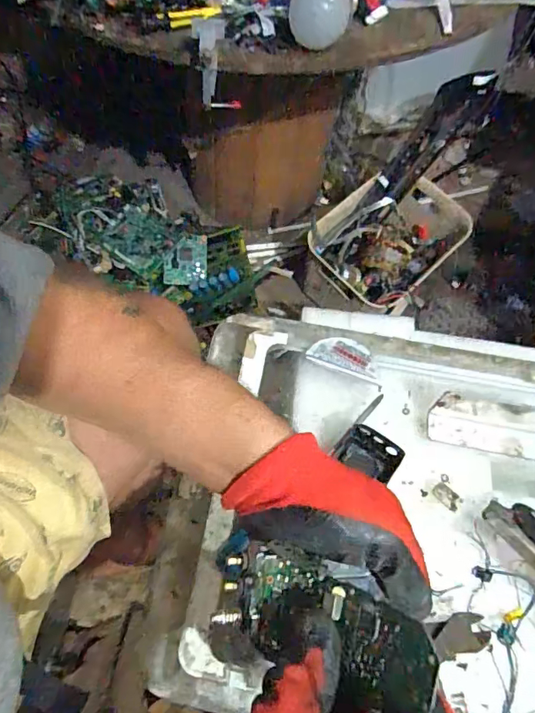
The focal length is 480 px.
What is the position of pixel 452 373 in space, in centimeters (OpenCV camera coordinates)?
(20.6, 2.2, 57.3)

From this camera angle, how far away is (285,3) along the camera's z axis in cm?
56.9

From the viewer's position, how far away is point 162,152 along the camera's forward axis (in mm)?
1096

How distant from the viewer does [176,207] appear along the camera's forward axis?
1175 millimetres

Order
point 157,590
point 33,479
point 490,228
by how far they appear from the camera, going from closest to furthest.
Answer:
point 33,479, point 157,590, point 490,228

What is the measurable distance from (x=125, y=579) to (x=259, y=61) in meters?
0.71

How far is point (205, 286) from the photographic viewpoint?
35.58 inches

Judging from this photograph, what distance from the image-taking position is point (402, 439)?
0.53 meters

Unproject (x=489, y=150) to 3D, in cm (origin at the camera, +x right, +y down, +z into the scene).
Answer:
(51.3, -48.0, 121.4)

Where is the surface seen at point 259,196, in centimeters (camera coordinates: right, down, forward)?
(-2.2, -31.8, 98.8)

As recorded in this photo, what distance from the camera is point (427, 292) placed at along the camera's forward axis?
3.219 ft

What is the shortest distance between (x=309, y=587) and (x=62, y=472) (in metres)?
0.20

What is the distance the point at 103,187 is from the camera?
40.68 inches

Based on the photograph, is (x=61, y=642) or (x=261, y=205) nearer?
(x=61, y=642)

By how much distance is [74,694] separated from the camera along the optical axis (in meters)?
0.61

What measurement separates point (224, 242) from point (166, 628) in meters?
0.70

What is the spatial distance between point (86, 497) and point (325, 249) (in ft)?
2.05

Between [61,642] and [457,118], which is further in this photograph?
[457,118]

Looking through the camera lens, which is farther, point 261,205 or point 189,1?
point 261,205

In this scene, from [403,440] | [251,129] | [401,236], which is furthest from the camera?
[401,236]

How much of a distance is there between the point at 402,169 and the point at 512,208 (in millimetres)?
335

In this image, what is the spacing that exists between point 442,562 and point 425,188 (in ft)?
2.37

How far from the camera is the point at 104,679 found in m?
0.62
